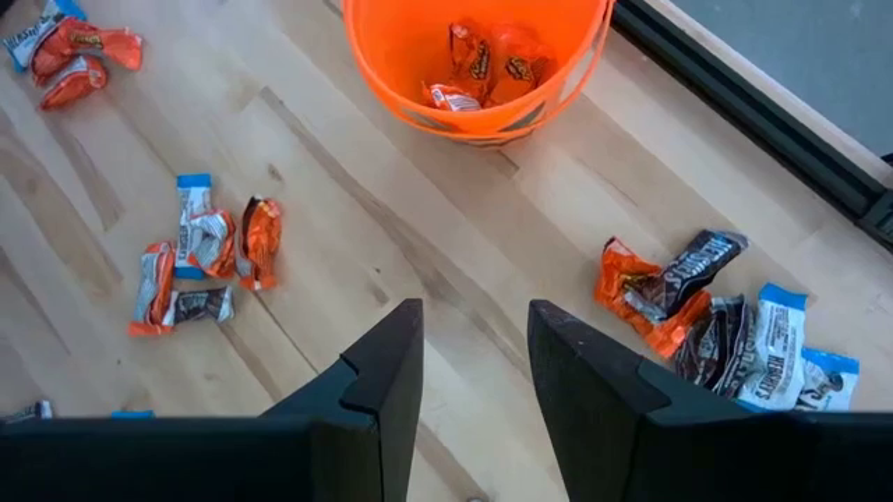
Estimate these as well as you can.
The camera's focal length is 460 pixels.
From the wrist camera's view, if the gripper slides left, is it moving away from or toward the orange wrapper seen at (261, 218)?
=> toward
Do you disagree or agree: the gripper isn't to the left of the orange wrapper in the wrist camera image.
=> agree
